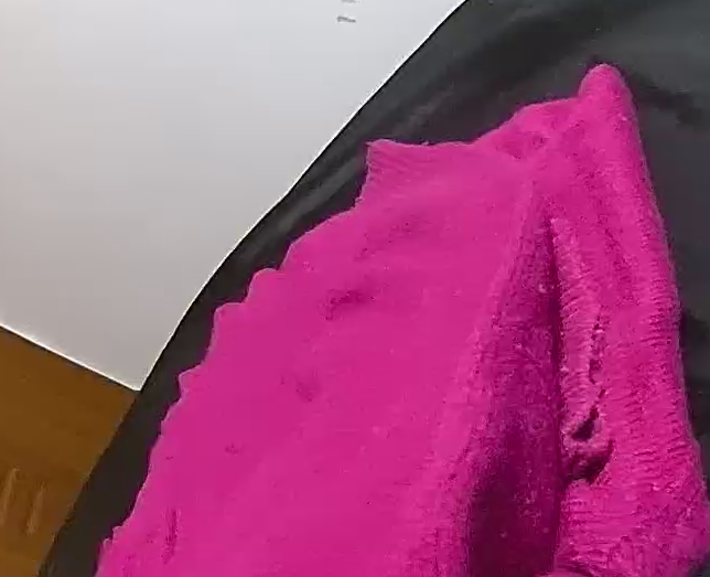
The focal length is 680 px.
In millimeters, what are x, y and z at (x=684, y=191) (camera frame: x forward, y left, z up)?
(154, -79, 26)

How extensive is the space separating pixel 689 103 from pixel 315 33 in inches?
53.91

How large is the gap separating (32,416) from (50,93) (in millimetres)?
805

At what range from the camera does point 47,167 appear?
5.074ft

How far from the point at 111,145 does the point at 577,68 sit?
58.81 inches

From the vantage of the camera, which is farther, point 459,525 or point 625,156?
point 625,156

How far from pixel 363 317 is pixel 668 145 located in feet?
0.384

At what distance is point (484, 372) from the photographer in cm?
13.3

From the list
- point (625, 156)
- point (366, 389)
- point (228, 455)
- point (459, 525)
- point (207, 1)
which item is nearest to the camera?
point (459, 525)

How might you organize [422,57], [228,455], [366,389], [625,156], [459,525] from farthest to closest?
[422,57]
[228,455]
[366,389]
[625,156]
[459,525]

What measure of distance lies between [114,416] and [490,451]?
1903 millimetres

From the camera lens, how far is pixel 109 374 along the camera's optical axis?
194.2cm

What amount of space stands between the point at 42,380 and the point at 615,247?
188.6 cm

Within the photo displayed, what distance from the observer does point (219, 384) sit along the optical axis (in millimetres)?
315

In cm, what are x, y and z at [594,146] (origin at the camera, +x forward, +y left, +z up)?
(17.3, -6.2, 4.0)

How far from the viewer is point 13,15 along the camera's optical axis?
1.321 m

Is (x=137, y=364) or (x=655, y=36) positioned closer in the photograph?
(x=655, y=36)

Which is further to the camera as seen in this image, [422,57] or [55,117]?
[55,117]

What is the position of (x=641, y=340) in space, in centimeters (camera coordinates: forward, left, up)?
(12.9, -5.8, -1.0)

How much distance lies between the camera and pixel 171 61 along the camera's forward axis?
143.8cm

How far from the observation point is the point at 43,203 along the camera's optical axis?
1602 mm

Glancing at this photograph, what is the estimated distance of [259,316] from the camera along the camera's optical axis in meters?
0.312

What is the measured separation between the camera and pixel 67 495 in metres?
1.577
